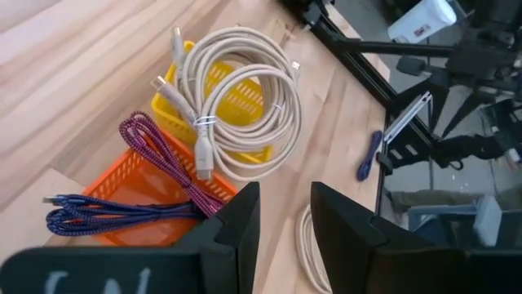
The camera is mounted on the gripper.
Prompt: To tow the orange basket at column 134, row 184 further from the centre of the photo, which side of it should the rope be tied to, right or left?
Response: left

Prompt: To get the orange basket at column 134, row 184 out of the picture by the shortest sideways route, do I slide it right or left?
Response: left

